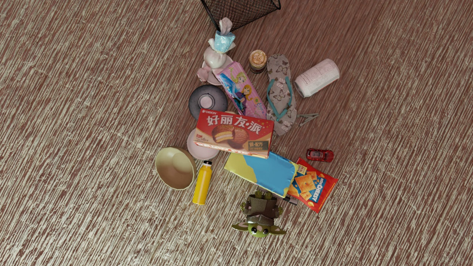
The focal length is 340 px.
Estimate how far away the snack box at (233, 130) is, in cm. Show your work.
Opposite edges: (196, 126), (271, 140)
Physical size: about 23.8 cm
Size in the image = sqrt((271 - 196)^2 + (140 - 126)^2) = 76 px
Depth = focal length * physical size / size in the image = 340 * 23.8 / 76 = 106.5 cm
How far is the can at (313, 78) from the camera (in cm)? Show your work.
Opposite edges: (297, 91), (337, 65)
Physical size: about 15.5 cm
Size in the image = sqrt((337 - 297)^2 + (91 - 65)^2) = 48 px
Depth = focal length * physical size / size in the image = 340 * 15.5 / 48 = 109.8 cm
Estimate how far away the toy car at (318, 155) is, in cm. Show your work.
Opposite edges: (306, 154), (334, 156)
Physical size: about 9.3 cm
Size in the image = sqrt((334 - 306)^2 + (156 - 154)^2) = 28 px
Depth = focal length * physical size / size in the image = 340 * 9.3 / 28 = 112.9 cm
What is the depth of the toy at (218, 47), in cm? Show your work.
Opposite edges: (230, 20), (209, 83)
Physical size: about 21.0 cm
Size in the image = sqrt((230 - 209)^2 + (83 - 20)^2) = 66 px
Depth = focal length * physical size / size in the image = 340 * 21.0 / 66 = 108.2 cm
